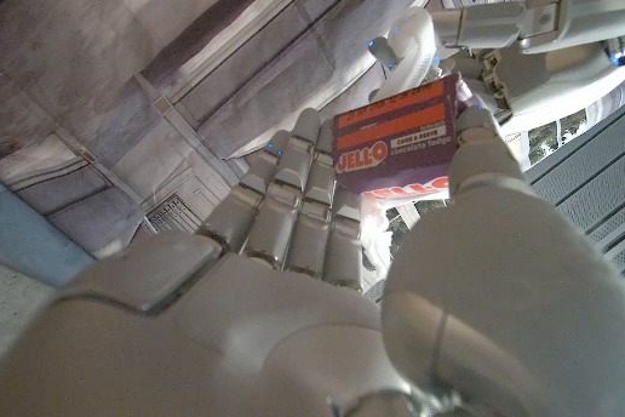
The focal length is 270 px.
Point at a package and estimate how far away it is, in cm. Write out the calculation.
Position in the image: (394, 136)
Edge pixels: (336, 174), (454, 131)
Size in the image = sqrt((454 - 336)**2 + (174 - 131)**2) = 126 px
Real size ~ 5.2 cm
Distance from the camera = focal length * real size / size in the image = 270 * 5.2 / 126 = 11.1 cm
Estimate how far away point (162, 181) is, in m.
0.56
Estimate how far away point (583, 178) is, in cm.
145.0
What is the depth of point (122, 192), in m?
0.56
